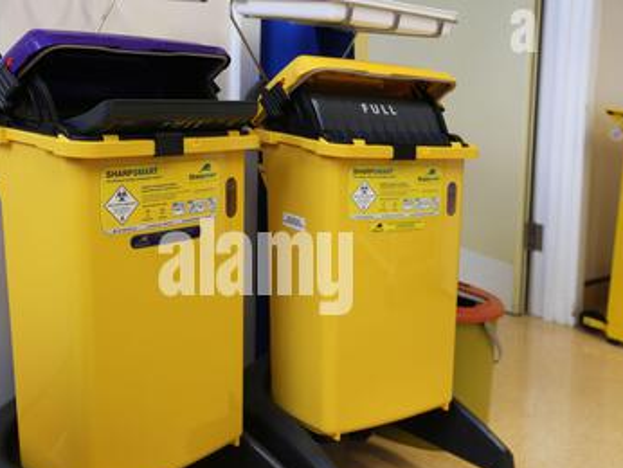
Question: what length is the yellow warning label at (159, 195)
A) 0.10 meters
B) 0.19 meters
Answer: B)

Question: Need depth of the yellow waste container at (108, 261) from the camera.
A) 3.00 meters
B) 1.86 meters
Answer: B)

